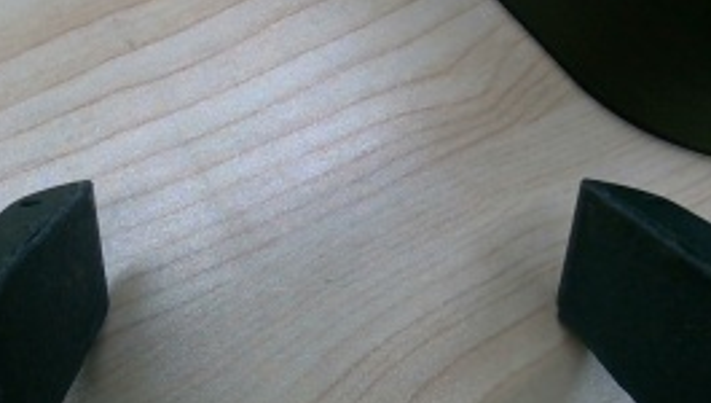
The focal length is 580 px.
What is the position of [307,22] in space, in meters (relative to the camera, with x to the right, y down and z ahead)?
(-0.011, -0.038, 0.127)

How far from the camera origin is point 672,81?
111mm

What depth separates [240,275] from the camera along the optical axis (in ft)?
0.327

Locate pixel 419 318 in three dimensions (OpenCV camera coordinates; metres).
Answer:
(0.011, 0.020, 0.100)

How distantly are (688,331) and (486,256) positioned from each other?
39 millimetres

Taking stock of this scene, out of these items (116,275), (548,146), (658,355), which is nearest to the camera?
(658,355)

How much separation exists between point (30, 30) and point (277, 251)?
74 mm

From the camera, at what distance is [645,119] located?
4.68 inches

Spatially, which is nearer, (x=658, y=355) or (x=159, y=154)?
(x=658, y=355)

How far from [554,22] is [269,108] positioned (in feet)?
0.196

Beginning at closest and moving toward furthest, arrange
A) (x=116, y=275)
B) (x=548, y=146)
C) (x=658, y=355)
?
(x=658, y=355)
(x=116, y=275)
(x=548, y=146)

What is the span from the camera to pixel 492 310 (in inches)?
4.00

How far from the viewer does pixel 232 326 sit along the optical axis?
96 mm

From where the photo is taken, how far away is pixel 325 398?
0.092m

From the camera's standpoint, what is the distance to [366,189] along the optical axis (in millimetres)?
110

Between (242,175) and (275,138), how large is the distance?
0.034 feet

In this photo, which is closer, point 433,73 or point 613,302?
point 613,302

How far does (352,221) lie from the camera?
10.7 centimetres

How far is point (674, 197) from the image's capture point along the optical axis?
0.116 m

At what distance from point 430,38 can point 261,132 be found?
4.3cm

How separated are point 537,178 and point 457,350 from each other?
0.124ft

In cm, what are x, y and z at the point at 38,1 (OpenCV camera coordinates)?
(-7.0, -4.4, 12.4)

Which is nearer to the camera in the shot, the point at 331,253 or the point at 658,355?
the point at 658,355
